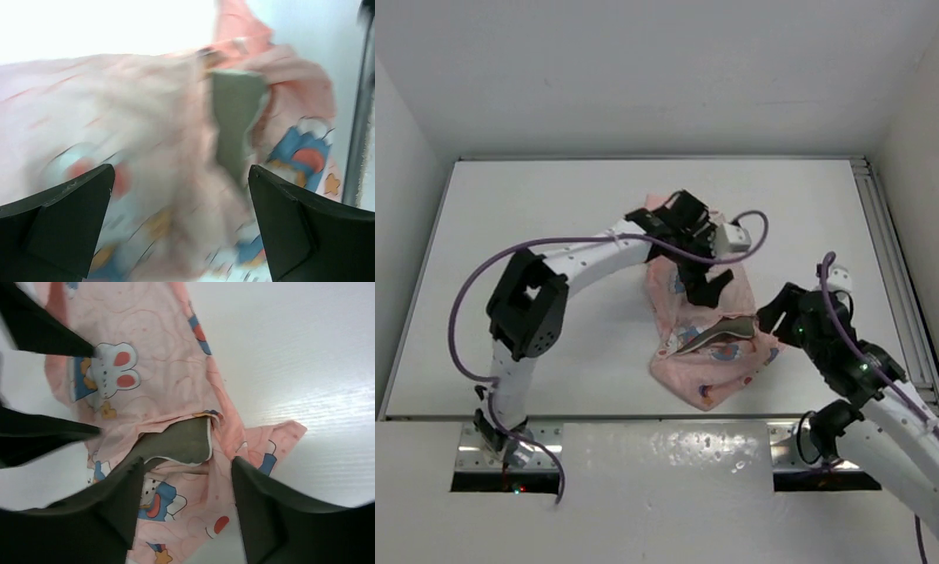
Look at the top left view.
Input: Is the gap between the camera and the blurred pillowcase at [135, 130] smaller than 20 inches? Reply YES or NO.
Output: YES
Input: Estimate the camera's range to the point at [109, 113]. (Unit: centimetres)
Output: 16.0 centimetres
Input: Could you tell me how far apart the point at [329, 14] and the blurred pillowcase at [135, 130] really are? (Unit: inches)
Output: 9.4 inches
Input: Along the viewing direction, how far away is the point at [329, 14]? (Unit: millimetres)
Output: 241 millimetres
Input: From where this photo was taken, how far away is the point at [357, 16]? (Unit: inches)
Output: 9.7 inches
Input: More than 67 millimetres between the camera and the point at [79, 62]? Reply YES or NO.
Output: YES
